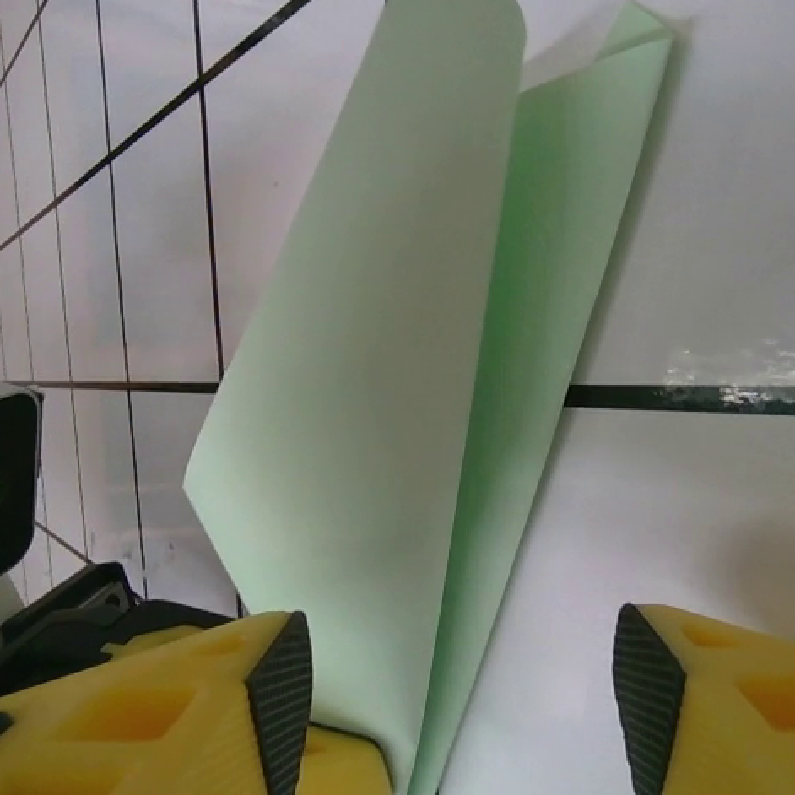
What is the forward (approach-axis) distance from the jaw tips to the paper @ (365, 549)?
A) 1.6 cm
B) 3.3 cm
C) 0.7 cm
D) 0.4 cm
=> B
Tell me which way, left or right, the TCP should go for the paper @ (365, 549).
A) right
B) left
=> B
